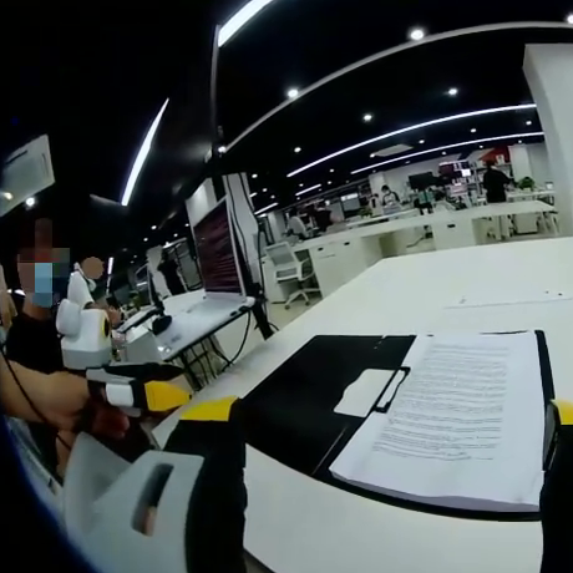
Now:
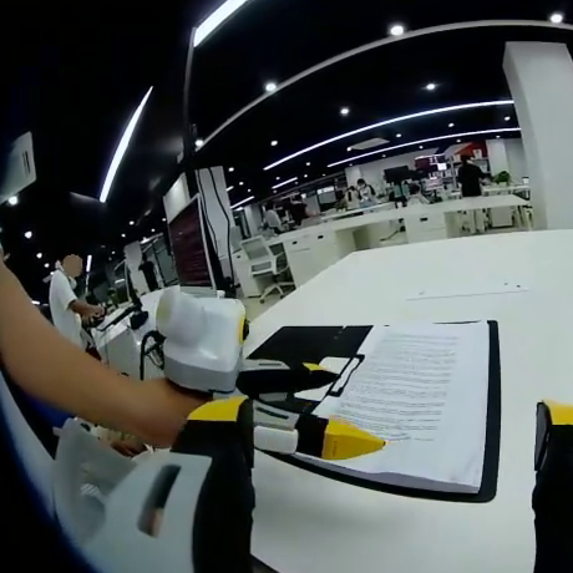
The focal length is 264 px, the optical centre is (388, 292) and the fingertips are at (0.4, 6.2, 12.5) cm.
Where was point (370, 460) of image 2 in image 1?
[427, 482]
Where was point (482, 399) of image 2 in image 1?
[539, 414]
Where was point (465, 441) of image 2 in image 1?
[525, 459]
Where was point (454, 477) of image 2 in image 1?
[519, 497]
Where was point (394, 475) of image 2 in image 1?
[453, 497]
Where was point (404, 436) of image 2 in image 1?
[462, 456]
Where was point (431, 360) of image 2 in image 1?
[482, 373]
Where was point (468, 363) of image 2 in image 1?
[521, 375]
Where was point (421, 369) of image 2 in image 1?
[473, 382]
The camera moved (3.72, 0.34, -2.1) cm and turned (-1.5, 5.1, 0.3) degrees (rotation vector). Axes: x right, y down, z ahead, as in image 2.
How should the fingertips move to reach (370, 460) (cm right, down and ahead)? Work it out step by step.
Match in image 1: (427, 482)
Lens distortion: too large to triangulate
Depth by eye ≈ 22.4 cm
Right of the camera ≈ -1.8 cm
Down from the camera ≈ 16.8 cm
Offset = (right, down, depth) - fingertips = (-1.8, 16.8, 22.4) - (0.4, 6.2, 12.5) = (-2.2, 10.6, 9.9) cm
Between the fingers? no
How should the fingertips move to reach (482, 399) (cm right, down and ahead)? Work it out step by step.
Match in image 1: (539, 414)
Lens distortion: too large to triangulate
Depth by eye ≈ 27.2 cm
Right of the camera ≈ 10.8 cm
Down from the camera ≈ 12.3 cm
Offset = (right, down, depth) - fingertips = (10.8, 12.3, 27.2) - (0.4, 6.2, 12.5) = (10.4, 6.1, 14.7) cm
Between the fingers? no
